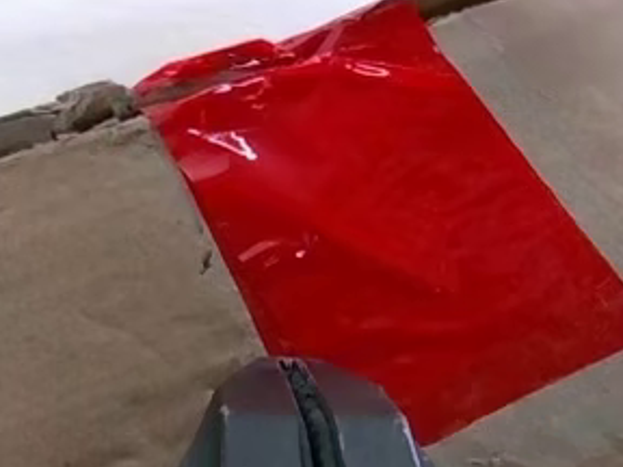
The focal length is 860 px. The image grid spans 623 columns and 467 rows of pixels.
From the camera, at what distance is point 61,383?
0.101m

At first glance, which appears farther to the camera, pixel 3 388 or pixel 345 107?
pixel 345 107

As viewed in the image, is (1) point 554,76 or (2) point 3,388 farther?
(1) point 554,76

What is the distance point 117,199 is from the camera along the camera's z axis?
118 millimetres

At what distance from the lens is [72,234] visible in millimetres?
113

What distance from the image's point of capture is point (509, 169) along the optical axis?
13.6 centimetres

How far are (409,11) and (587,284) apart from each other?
0.057 meters

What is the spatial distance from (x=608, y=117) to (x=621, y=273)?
1.19 inches

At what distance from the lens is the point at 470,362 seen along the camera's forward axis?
4.51 inches

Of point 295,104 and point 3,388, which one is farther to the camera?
point 295,104

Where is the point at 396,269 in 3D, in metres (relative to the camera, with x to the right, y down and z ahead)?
(0.012, 0.005, 0.121)

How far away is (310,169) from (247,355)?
0.034m

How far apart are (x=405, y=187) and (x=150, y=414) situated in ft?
0.175

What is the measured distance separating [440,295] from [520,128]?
36 mm

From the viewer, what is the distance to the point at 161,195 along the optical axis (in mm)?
120

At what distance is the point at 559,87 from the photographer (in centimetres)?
14.8

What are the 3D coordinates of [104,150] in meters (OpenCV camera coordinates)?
(-0.030, -0.012, 0.123)

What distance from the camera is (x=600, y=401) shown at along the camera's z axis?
115 mm

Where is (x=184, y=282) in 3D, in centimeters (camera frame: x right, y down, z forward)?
(-1.7, 0.7, 11.2)

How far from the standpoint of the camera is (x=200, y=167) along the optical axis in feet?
0.408
